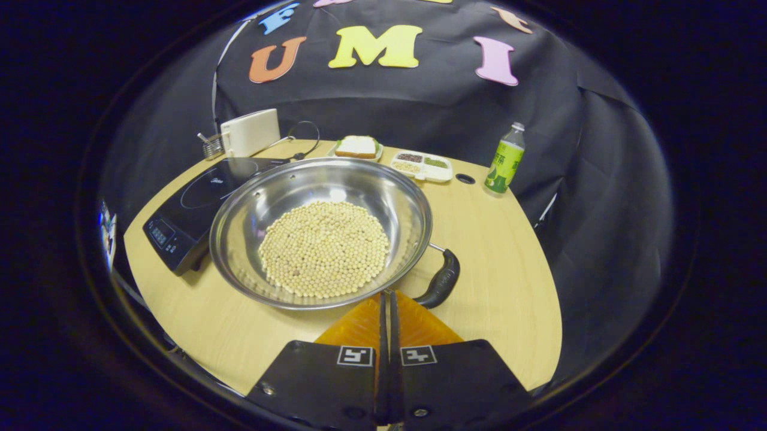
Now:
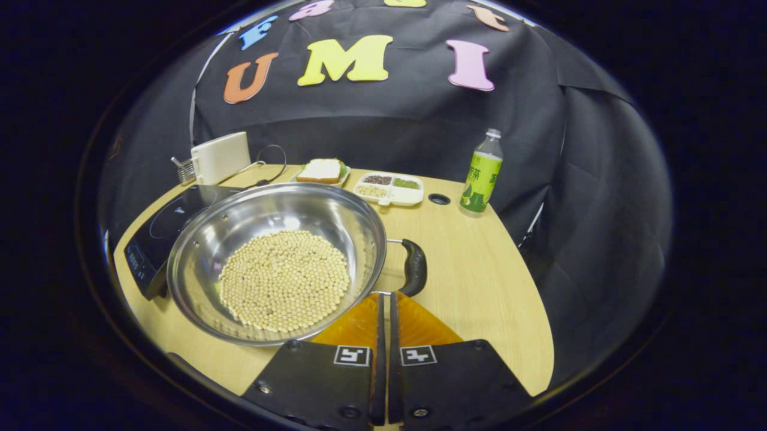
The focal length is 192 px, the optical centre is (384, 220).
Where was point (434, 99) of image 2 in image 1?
[461, 88]
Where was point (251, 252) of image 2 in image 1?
[303, 216]
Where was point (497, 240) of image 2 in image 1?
[515, 218]
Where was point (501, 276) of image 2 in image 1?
[519, 248]
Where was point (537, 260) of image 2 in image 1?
[547, 247]
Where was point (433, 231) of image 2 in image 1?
[461, 207]
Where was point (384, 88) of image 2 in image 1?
[414, 75]
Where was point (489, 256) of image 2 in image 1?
[509, 230]
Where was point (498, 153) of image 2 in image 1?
[521, 144]
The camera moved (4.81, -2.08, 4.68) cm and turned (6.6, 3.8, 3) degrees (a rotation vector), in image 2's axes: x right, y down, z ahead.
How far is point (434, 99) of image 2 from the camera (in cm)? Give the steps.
Same point in image 1: (461, 88)
Lens distortion: too large to triangulate
Estimated depth ≈ 53.3 cm
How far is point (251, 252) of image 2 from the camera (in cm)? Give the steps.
Same point in image 1: (303, 216)
Lens distortion: too large to triangulate
Estimated depth ≈ 23.1 cm
